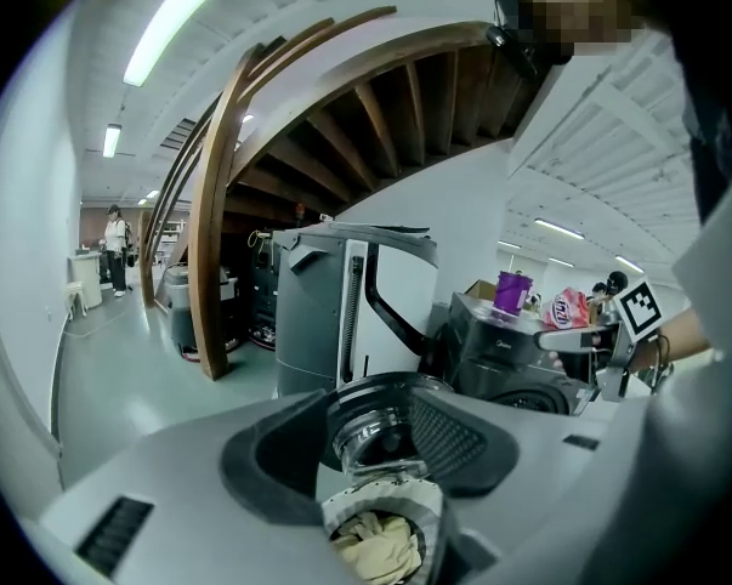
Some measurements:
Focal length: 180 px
What depth would a depth sensor at the camera report for point column 483, row 254? In metres, please. A rough figure will do. Answer in a sentence. -> Point column 483, row 254 sits 1.6 m from the camera.
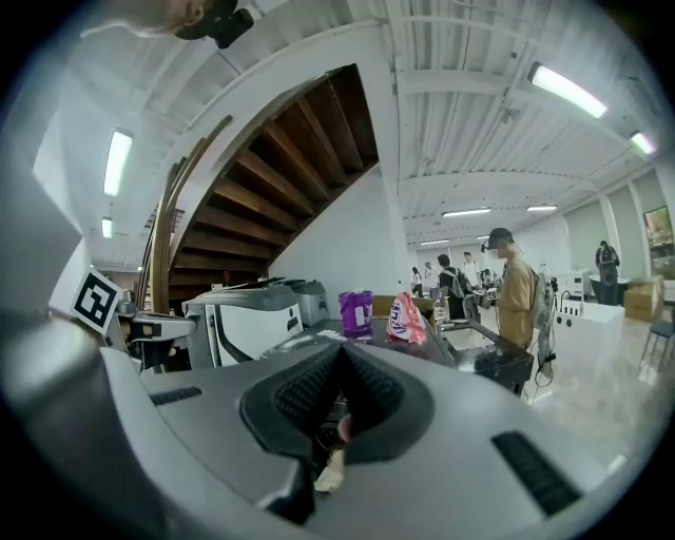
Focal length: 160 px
What depth would a depth sensor at the camera report for point column 438, row 323? In metres, please. A rough figure will do. Answer in a sentence. -> Point column 438, row 323 sits 1.1 m from the camera.
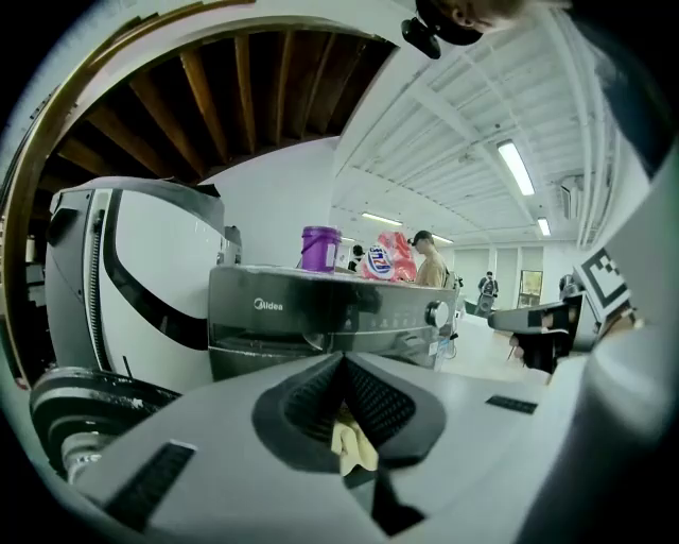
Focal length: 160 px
What depth would a depth sensor at the camera report for point column 453, row 167? In metres, please. A rough figure will do. Answer in a sentence. -> Point column 453, row 167 sits 1.7 m from the camera.
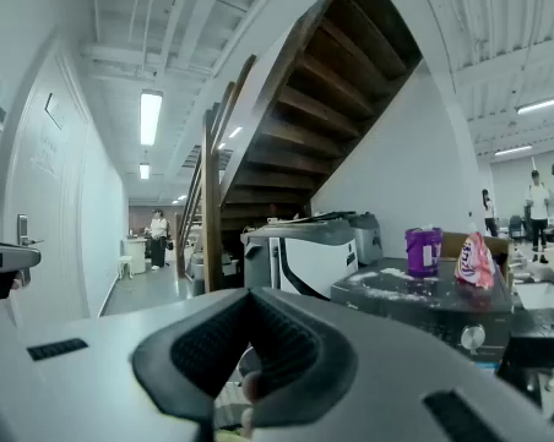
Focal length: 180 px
What depth would a depth sensor at the camera report for point column 389, row 154? In metres, please. A rough figure will do. Answer in a sentence. -> Point column 389, row 154 sits 1.6 m from the camera.
